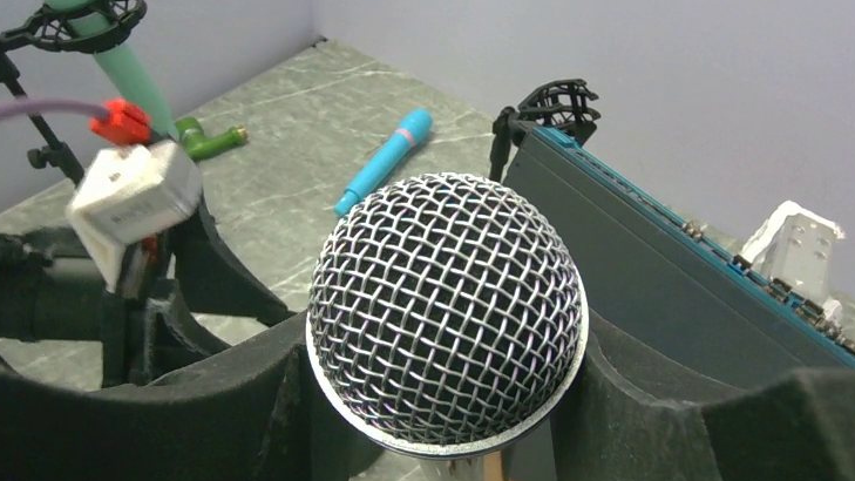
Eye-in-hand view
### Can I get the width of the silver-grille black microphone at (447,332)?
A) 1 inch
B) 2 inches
B) 2 inches

